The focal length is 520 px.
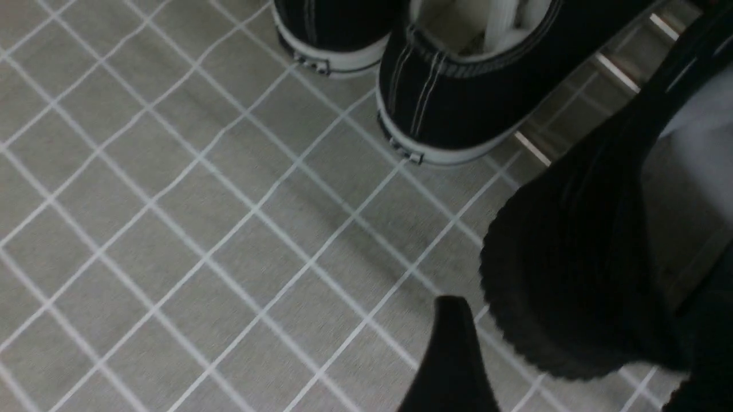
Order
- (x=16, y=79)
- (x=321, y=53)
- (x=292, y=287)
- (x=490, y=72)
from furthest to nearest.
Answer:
1. (x=16, y=79)
2. (x=292, y=287)
3. (x=321, y=53)
4. (x=490, y=72)

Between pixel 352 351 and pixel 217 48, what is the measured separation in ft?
0.73

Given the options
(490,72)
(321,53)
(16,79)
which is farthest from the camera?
(16,79)

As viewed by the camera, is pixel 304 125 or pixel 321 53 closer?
pixel 321 53

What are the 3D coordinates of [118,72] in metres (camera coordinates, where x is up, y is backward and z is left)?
(0.096, -0.350, 0.174)

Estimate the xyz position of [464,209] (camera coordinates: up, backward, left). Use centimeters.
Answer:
(0.4, -32.8, -5.5)

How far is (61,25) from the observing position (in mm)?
357

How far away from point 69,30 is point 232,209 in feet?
0.57

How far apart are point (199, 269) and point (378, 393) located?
13.1 cm

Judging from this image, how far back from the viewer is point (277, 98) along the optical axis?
1.138 ft

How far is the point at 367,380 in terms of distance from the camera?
302mm

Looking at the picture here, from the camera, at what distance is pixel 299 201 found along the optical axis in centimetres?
32.9

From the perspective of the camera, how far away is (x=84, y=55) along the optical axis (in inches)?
13.87

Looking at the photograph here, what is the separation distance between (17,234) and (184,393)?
5.72 inches

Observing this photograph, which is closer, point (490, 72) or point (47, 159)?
point (490, 72)

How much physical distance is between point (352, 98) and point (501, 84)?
0.16 metres

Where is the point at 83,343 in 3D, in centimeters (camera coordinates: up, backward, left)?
(-7.5, -30.4, 17.1)

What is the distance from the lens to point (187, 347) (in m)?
0.30

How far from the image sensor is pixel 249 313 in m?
0.31

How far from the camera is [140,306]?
311mm

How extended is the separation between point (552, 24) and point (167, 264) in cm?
25.0

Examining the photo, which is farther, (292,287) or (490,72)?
(292,287)

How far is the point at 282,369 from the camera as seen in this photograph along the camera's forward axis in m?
0.30
